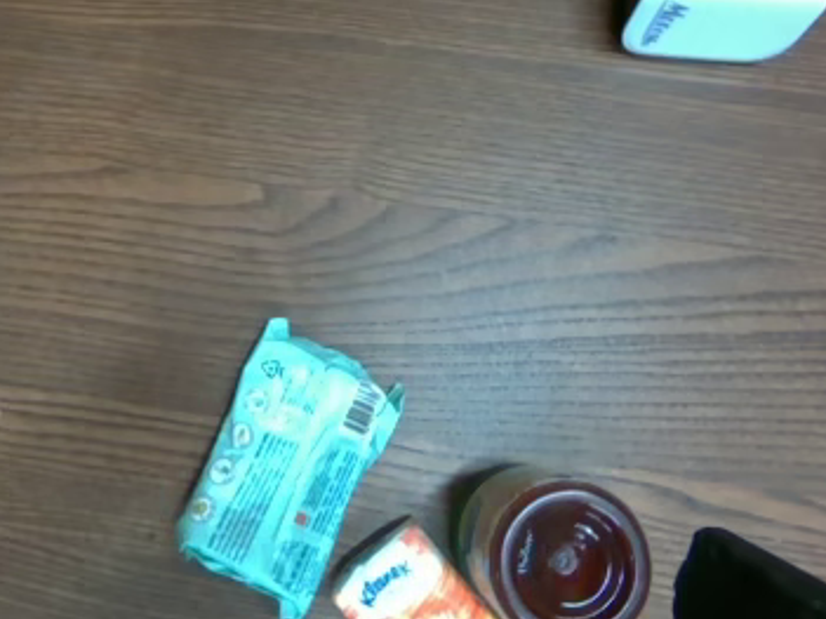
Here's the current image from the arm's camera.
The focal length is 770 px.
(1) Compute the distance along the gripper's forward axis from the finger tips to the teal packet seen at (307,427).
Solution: 9.0 inches
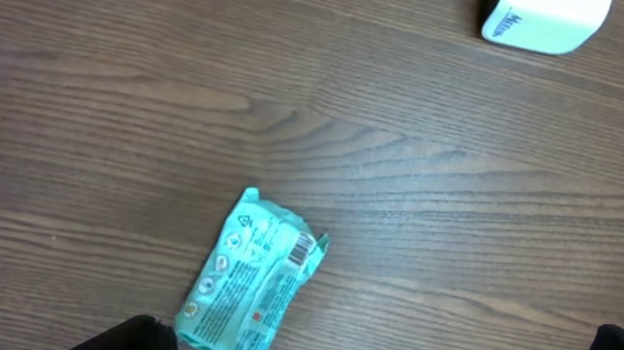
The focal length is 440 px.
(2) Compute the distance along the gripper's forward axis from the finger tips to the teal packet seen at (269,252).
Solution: 8.1 inches
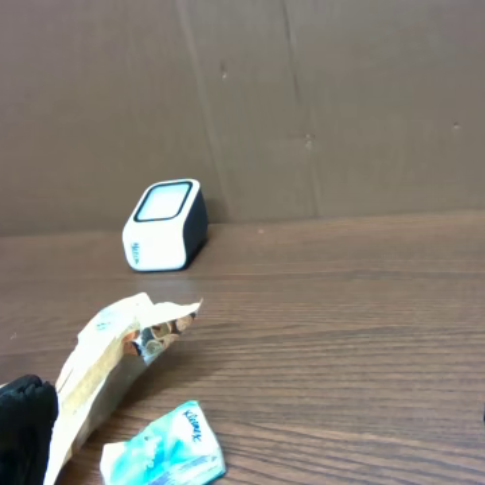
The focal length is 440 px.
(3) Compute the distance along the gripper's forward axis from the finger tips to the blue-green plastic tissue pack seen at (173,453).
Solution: 5.0 inches
